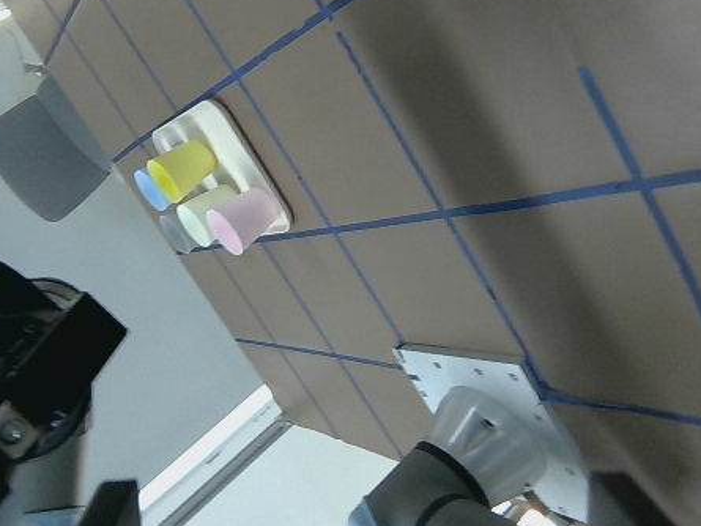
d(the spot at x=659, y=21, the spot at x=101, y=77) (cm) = 105.8
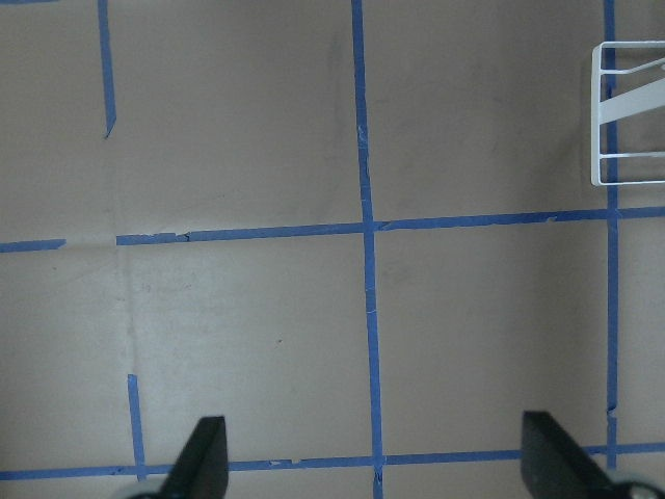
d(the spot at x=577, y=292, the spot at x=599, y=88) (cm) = 19.6
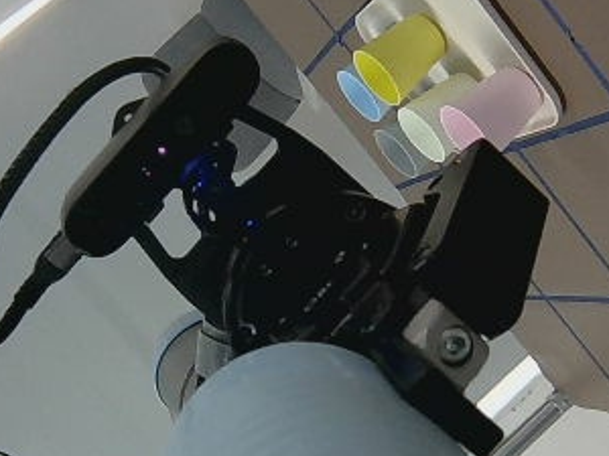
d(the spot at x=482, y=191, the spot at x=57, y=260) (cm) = 18.5
